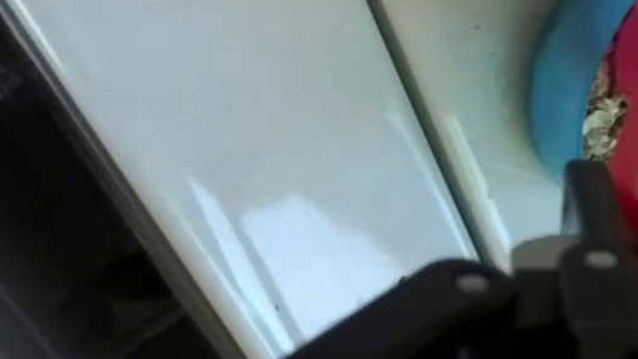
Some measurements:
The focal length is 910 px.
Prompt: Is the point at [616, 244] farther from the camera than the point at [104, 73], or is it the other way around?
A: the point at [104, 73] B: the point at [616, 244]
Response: A

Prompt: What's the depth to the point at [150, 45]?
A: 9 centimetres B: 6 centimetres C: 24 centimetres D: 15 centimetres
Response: C

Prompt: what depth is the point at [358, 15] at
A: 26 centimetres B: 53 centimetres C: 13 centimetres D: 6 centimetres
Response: A

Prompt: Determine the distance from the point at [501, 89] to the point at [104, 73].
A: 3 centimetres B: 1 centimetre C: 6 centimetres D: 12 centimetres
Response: D

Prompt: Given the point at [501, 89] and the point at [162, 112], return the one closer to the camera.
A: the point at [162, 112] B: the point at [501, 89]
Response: A

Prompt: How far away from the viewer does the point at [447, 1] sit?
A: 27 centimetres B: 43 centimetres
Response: A

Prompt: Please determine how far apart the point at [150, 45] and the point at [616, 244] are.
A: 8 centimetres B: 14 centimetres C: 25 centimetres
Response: B

